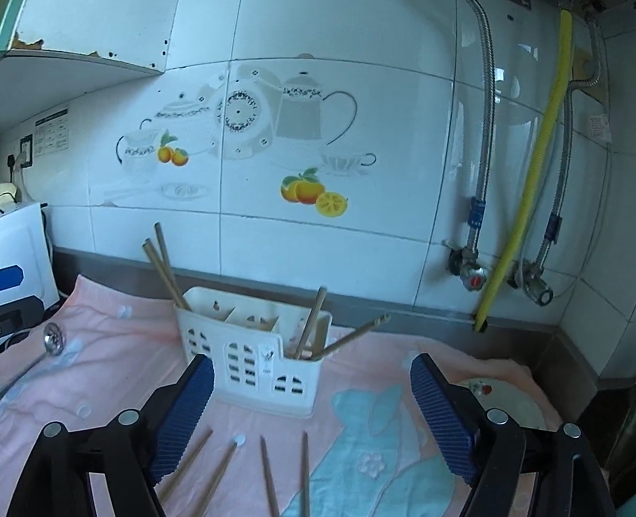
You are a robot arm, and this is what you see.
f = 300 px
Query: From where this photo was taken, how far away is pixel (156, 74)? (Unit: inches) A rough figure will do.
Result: 15 inches
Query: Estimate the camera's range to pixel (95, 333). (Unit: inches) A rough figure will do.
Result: 17 inches
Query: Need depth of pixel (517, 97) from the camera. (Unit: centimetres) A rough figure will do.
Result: 32 centimetres
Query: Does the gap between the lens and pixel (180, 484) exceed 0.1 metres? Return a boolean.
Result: True
